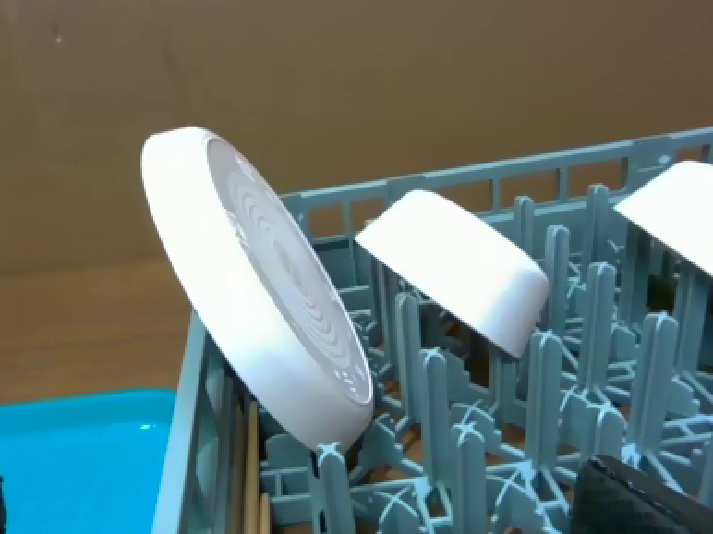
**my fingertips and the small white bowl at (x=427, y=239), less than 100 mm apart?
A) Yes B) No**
B

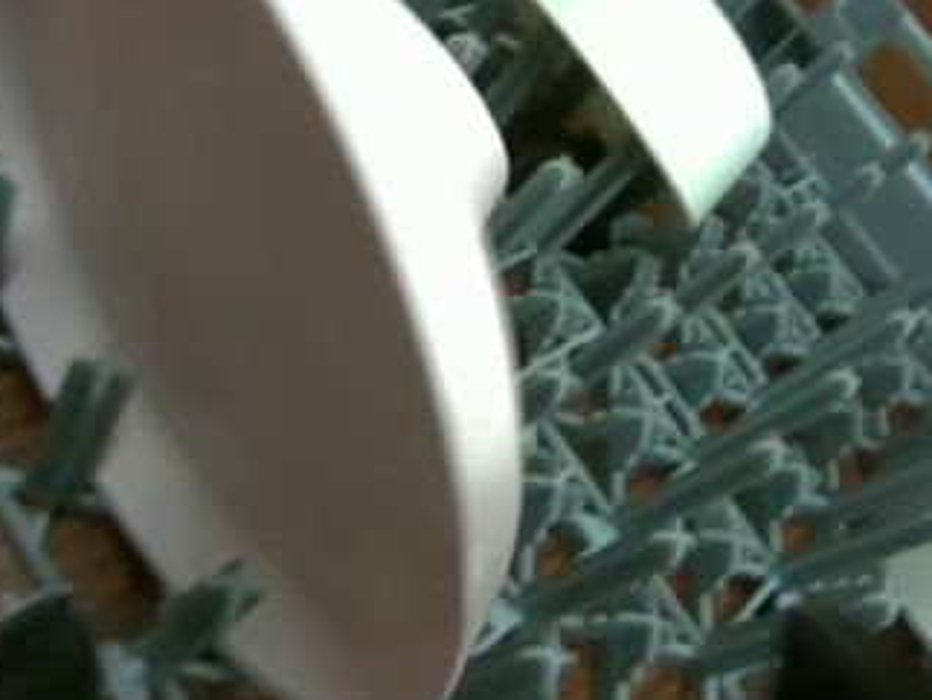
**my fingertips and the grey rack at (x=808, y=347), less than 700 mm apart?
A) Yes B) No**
A

